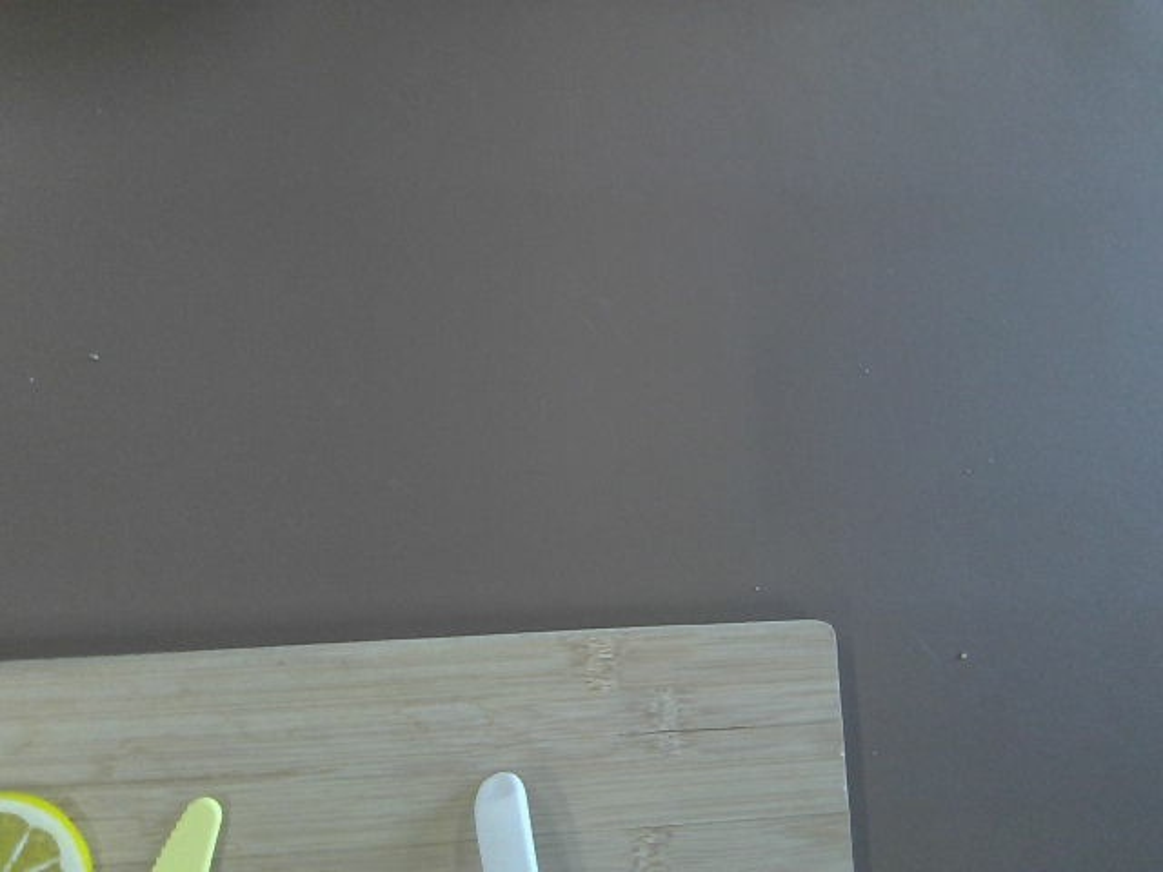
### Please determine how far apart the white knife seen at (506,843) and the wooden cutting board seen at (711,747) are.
3.0 inches.

